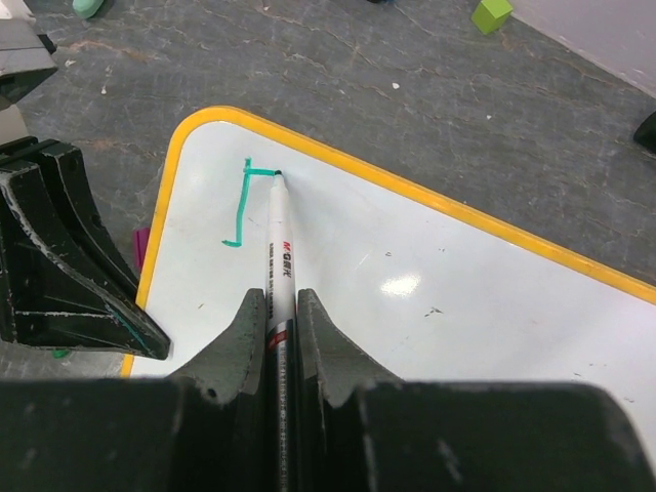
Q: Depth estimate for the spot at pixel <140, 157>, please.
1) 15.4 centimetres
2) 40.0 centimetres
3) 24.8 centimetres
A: 2) 40.0 centimetres
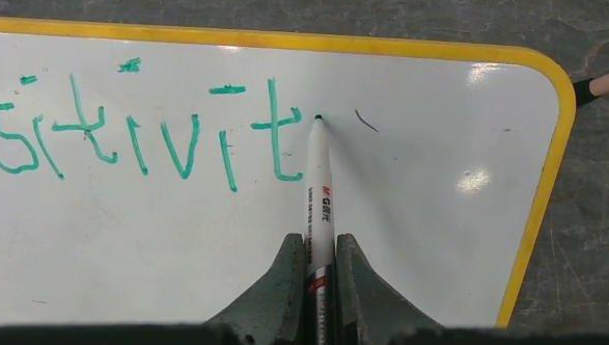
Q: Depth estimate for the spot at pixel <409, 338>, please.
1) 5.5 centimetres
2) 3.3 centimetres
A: 2) 3.3 centimetres
